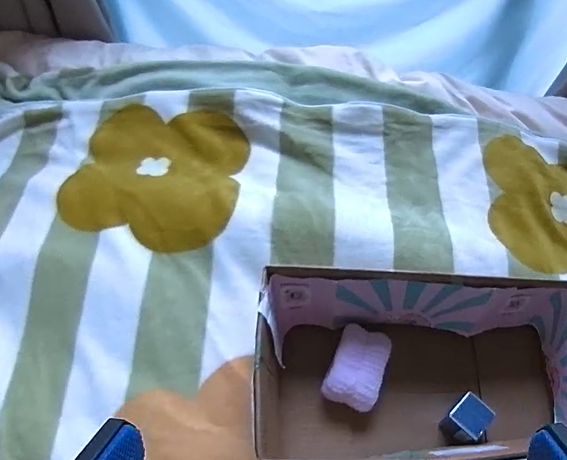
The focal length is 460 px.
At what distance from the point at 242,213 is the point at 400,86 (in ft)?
1.074

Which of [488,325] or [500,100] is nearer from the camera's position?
[488,325]

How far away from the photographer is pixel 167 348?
450 millimetres

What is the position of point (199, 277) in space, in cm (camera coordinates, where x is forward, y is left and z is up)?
(49.7, 9.2, -5.0)

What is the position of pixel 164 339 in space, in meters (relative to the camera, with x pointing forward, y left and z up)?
(0.454, 0.123, -0.109)

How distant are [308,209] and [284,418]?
23.7 cm

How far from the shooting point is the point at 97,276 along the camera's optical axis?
1.581 feet

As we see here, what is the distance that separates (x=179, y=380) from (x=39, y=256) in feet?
0.748

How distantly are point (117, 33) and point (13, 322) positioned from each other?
677mm

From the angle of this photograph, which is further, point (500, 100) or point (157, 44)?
point (157, 44)

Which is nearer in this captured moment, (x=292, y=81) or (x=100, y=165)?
(x=100, y=165)

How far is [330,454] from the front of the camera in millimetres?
394

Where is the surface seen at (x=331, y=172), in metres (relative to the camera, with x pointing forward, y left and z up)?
(0.603, -0.062, 0.076)

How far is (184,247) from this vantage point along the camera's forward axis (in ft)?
1.679

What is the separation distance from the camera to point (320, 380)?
0.436m

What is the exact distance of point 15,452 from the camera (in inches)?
14.17

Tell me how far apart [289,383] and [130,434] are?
34.7 centimetres

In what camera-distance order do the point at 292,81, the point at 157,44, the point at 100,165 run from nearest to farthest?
the point at 100,165 < the point at 292,81 < the point at 157,44

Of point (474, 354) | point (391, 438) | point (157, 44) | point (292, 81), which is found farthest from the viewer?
point (157, 44)

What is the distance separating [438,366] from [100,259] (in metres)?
0.388

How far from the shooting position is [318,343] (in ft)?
1.500

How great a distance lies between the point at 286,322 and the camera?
17.94 inches

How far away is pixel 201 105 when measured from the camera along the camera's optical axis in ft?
2.125
